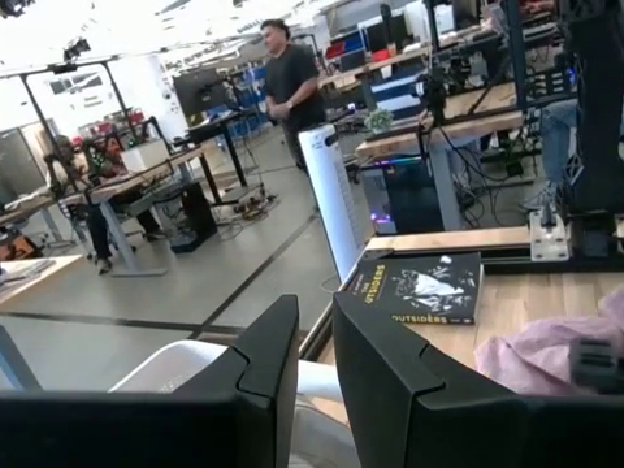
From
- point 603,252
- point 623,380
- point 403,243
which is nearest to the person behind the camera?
point 623,380

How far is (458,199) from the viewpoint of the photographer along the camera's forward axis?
2.529 metres

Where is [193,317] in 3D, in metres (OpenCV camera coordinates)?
(-0.832, 0.585, 2.874)

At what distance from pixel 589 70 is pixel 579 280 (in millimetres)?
311

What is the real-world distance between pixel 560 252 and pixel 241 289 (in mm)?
2574

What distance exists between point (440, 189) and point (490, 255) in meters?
1.731

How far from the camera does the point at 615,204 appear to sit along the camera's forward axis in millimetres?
599

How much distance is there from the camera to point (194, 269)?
3.725 m

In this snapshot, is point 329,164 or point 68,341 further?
point 68,341

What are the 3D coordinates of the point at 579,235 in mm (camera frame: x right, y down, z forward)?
(410, 3, 678)

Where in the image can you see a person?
(289, 85)

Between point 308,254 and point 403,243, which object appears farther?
point 308,254

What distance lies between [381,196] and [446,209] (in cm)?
53.0

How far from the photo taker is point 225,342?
8.104ft

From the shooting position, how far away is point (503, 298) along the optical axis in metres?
0.668

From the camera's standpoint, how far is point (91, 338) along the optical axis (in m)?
3.044

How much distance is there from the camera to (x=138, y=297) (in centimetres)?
351.9

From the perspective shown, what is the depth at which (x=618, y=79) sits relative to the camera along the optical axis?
0.503 meters
